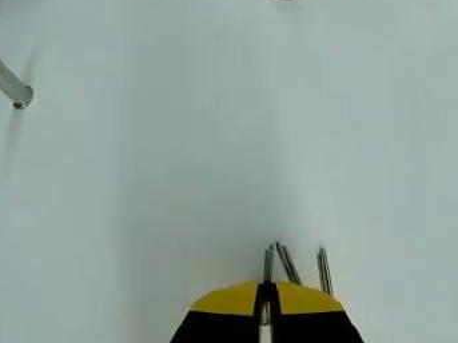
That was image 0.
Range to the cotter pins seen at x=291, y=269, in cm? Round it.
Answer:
The depth is 13 centimetres.
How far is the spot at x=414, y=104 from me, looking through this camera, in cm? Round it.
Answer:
The camera is 15 centimetres from the spot at x=414, y=104.
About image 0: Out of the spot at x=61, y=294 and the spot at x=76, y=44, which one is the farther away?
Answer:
The spot at x=76, y=44 is the farther one.
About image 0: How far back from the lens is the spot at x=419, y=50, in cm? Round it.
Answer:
Roughly 17 centimetres.
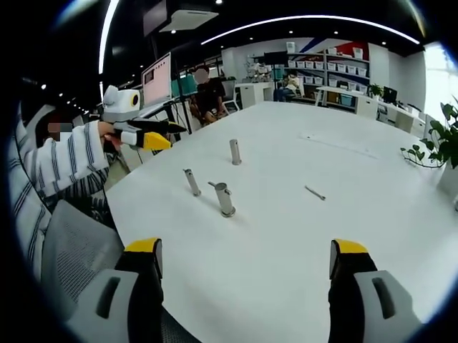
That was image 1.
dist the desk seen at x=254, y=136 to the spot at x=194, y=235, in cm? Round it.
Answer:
About 40 centimetres, straight-line.
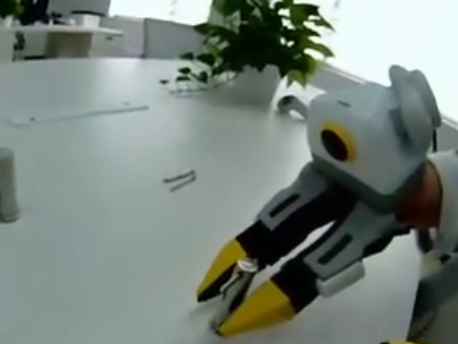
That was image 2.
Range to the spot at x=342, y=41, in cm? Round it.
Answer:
Somewhere near 241 centimetres.
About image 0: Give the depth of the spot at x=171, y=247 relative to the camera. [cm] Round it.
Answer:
Estimated at 13 centimetres.
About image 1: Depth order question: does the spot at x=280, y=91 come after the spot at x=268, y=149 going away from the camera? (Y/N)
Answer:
Y
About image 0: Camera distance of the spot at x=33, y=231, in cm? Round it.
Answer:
It's 13 centimetres away.
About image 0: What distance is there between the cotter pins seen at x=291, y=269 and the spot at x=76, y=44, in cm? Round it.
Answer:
That's roughly 20 centimetres.
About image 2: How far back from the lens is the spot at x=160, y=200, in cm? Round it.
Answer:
About 36 centimetres from the camera.
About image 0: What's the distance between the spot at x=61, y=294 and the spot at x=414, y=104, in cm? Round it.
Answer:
The distance is about 24 centimetres.
